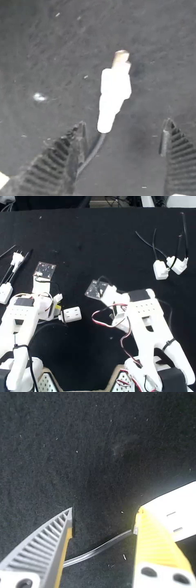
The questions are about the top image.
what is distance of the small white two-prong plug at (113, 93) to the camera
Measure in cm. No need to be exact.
about 14 centimetres
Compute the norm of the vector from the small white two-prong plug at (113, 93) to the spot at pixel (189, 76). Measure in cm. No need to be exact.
about 5 centimetres
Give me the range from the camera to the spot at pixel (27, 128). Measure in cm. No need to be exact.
about 16 centimetres
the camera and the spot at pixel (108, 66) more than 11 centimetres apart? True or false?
true
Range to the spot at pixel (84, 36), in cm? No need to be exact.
about 14 centimetres
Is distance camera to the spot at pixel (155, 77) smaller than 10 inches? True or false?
true
